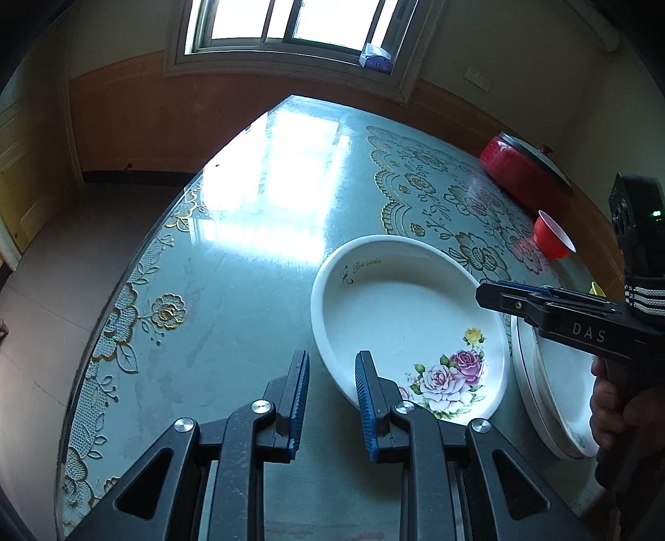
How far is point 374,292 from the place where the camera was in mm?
180

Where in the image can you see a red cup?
(552, 237)

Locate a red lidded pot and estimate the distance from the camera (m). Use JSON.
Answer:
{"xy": [519, 166], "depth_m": 0.462}

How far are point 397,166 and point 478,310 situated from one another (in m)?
0.295

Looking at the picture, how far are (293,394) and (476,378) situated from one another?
0.140 meters

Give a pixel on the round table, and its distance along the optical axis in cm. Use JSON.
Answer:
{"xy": [249, 258], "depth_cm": 18.8}

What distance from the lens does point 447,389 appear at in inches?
5.87

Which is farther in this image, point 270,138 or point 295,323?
point 270,138

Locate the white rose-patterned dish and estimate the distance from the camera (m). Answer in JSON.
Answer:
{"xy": [398, 316], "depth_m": 0.176}

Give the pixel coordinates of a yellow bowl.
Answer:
(597, 289)

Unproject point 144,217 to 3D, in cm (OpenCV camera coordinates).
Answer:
(-111.0, -42.8, 117.3)

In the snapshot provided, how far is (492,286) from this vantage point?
0.513 ft

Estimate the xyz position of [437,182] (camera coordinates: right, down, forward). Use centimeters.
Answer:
(18.8, -18.7, 39.0)

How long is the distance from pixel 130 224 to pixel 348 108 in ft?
4.406

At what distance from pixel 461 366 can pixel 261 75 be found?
1473mm

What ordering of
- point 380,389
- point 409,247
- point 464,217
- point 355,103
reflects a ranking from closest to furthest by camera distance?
point 380,389, point 409,247, point 464,217, point 355,103

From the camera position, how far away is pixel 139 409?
0.339ft

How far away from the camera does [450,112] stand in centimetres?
102.5

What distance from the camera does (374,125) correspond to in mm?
536

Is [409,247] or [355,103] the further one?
[355,103]

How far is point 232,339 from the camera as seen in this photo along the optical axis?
14.8 centimetres

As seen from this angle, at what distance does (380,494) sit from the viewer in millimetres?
109
